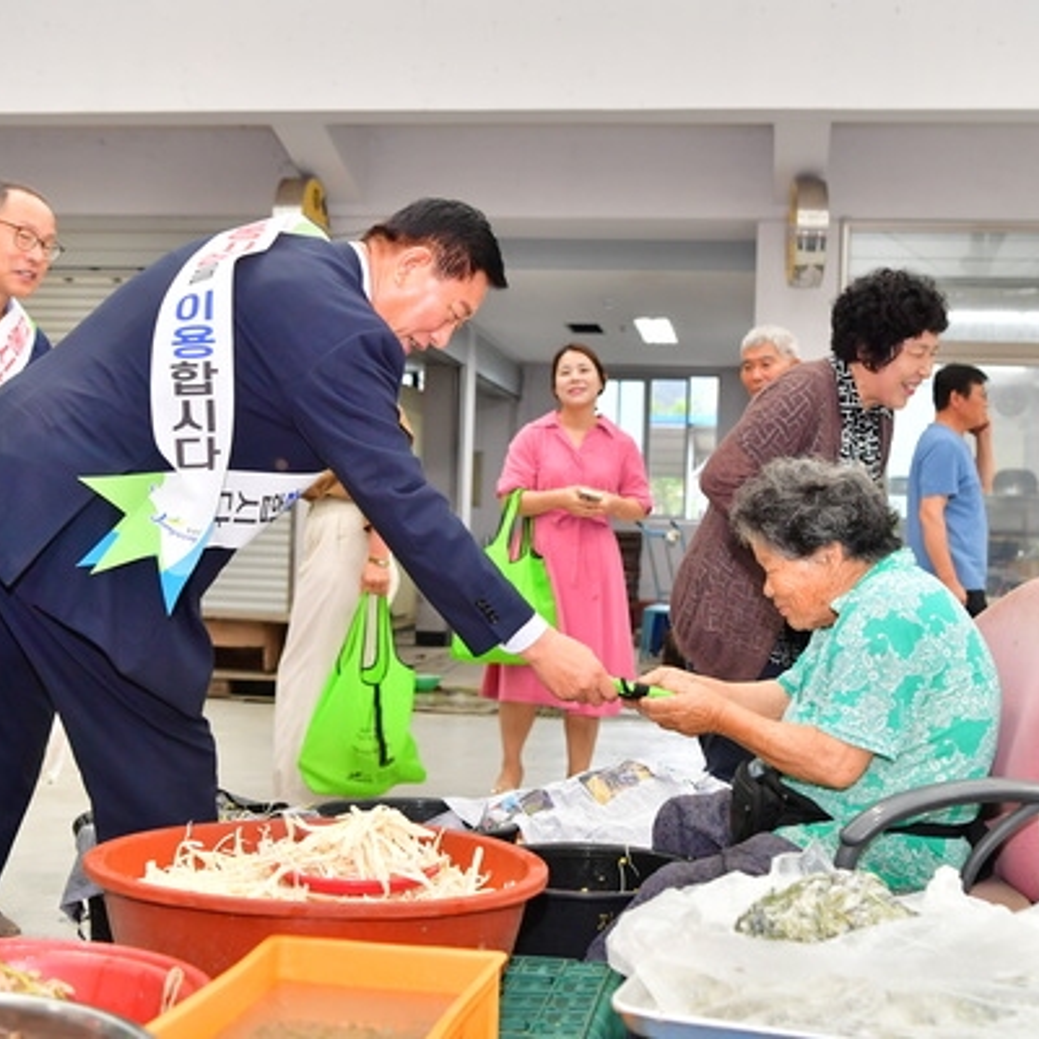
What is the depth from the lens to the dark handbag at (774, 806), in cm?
232.4
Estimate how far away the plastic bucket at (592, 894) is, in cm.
229.3
